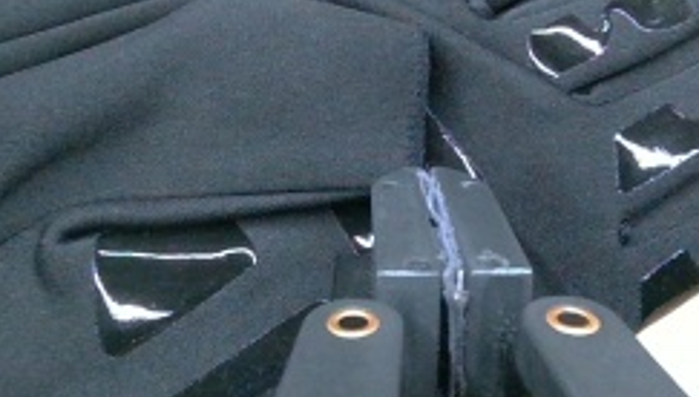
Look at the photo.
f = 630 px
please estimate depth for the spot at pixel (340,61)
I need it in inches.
Roughly 5.3in from the viewpoint.

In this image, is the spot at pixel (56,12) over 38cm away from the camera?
No

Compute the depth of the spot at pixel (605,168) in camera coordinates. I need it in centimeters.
12.5cm.

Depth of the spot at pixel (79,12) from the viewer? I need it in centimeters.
I'd say 17.5cm.

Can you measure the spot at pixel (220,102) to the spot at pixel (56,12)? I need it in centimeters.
Close to 7.0cm.

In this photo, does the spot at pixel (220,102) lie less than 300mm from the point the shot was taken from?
Yes

